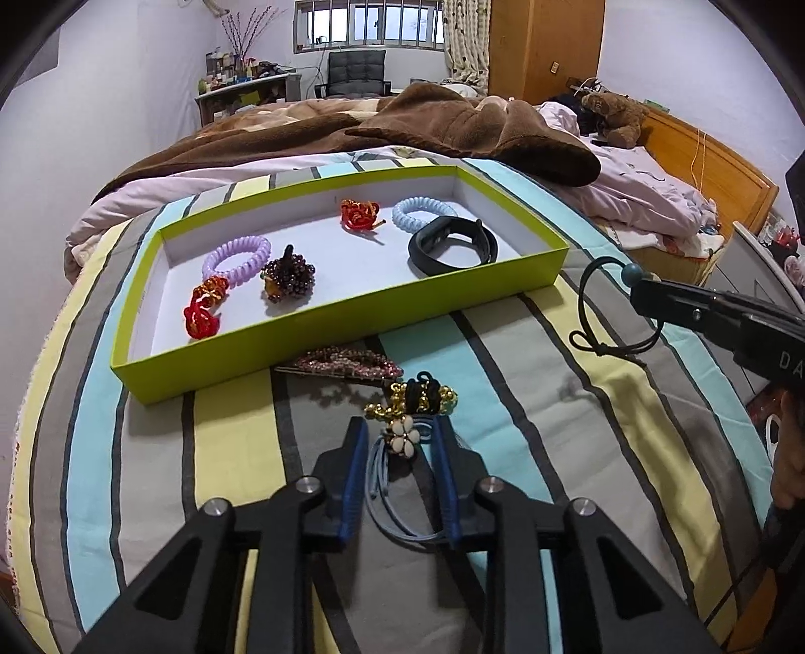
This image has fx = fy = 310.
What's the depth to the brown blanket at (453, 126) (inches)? 20.7in, roughly.
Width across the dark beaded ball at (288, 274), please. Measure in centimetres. roughly 3.0cm
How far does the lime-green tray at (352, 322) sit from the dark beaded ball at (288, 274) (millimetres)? Close to 51mm.
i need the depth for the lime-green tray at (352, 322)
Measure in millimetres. Roughly 146mm.
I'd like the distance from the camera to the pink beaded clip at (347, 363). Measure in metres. It's about 0.135m away.
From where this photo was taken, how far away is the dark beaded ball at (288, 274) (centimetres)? The depth is 16.2cm.
